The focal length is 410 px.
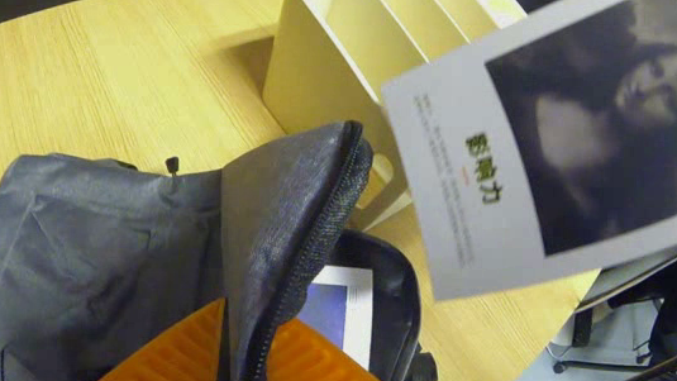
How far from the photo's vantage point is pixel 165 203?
34.0 centimetres

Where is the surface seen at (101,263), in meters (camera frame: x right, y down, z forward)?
(-0.191, 0.076, 0.291)

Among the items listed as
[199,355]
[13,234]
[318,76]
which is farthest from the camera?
[318,76]

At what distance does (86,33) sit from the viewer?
41.4 centimetres

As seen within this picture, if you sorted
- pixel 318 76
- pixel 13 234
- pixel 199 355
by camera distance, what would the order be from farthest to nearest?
pixel 318 76 > pixel 13 234 > pixel 199 355

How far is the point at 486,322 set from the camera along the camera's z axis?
43.1cm

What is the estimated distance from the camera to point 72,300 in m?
0.263

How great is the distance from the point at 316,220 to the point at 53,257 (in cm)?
26.8

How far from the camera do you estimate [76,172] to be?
1.023 ft

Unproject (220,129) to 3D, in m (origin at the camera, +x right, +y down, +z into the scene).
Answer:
(-0.128, -0.075, 0.424)

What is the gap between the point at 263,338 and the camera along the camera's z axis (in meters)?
0.113

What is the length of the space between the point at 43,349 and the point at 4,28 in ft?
1.568

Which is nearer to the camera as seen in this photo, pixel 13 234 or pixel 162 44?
pixel 13 234

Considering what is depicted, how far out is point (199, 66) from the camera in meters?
0.453

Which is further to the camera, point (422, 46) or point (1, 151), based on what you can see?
point (422, 46)

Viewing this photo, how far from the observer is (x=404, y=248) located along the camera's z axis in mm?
438

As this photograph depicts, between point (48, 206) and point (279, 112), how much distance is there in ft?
0.890

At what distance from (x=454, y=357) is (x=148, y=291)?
12.69 inches

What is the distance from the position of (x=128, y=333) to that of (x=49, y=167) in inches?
7.36

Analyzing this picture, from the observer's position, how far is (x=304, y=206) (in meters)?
0.132

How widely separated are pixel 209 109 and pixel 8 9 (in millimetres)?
343

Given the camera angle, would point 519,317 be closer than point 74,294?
No

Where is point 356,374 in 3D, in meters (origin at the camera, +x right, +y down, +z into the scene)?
(0.008, 0.058, 0.104)
